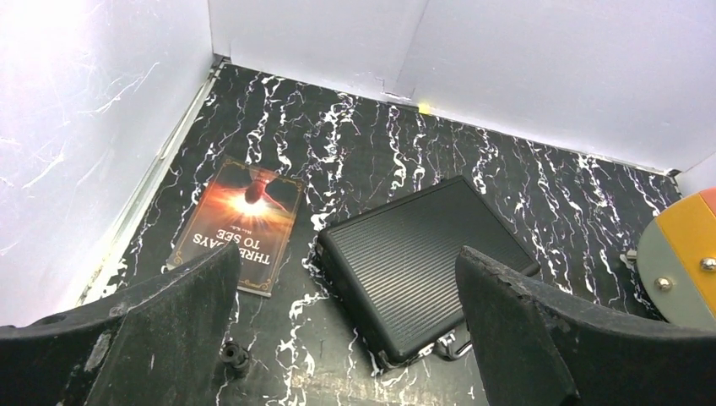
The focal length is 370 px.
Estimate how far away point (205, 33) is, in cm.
71.9
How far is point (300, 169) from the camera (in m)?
0.651
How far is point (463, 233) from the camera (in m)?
0.571
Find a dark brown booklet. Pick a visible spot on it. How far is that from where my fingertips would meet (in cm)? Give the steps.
Where the fingertips would meet: at (345, 250), depth ≈ 14.9 cm
Dark brown booklet: at (245, 211), depth ≈ 56.4 cm
Ahead = object depth − fingertip depth = 56.4 − 14.9 = 41.5 cm
Right of the fingertips ≈ -16.1 cm
Down from the fingertips ≈ -0.9 cm
Distance = √(ahead² + right² + down²) = √(41.5² + (-16.1)² + (-0.9)²) = 44.5 cm
